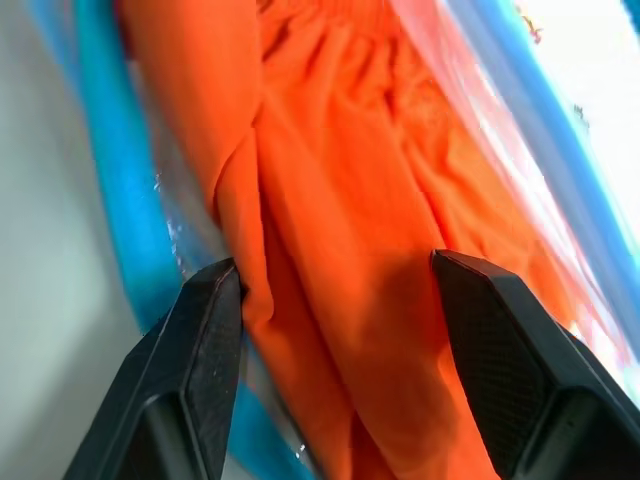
Please verify whether the lens is less than 20 centimetres from pixel [456, 427]. Return JSON. -> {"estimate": true}
Could you estimate how far the cloth at [340, 200] is from the camera? I need it in cm. Return JSON. -> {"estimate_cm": 10.7}
Tell me how far it is between pixel [506, 285] and the cloth at [340, 200]. I need it in cm. Return JSON. -> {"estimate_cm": 4.8}
Determine the distance from pixel [456, 427] to pixel [156, 369]. I need it in cm. Return JSON. -> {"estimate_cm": 6.5}
Camera-to-pixel [156, 369] range? I need it in cm. Return JSON. -> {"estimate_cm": 6.2}
